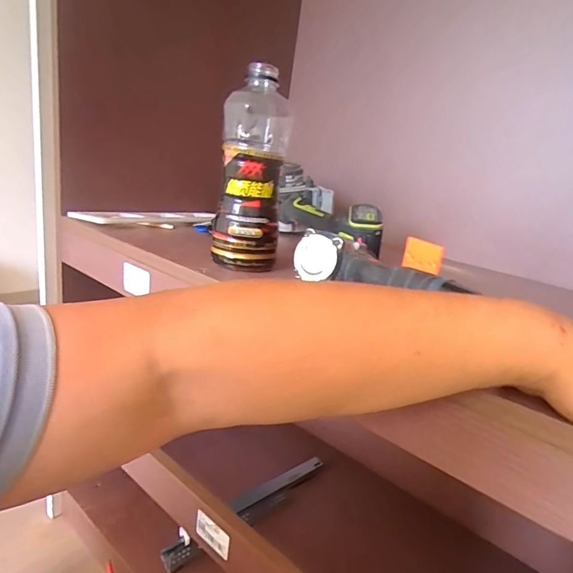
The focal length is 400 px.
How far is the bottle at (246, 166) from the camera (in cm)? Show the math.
Opposite edges: (263, 62), (243, 270)
Actual size ≈ 26.0 cm
Size in pixels = √((263 - 243)² + (270 - 62)²) = 209 px
Depth = focal length · actual size / size in pixels = 400 · 26.0 / 209 = 49.8 cm
